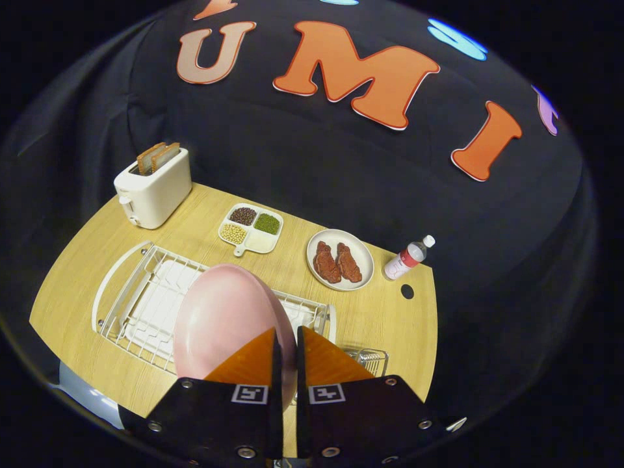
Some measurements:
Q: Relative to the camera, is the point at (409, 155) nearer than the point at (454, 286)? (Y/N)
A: Y
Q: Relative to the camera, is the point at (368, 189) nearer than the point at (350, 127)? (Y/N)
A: N
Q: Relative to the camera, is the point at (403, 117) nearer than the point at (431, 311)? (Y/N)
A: Y
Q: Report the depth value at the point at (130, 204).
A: Somewhere near 0.344 metres.
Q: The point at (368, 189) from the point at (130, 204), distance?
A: Looks like 0.610 metres.
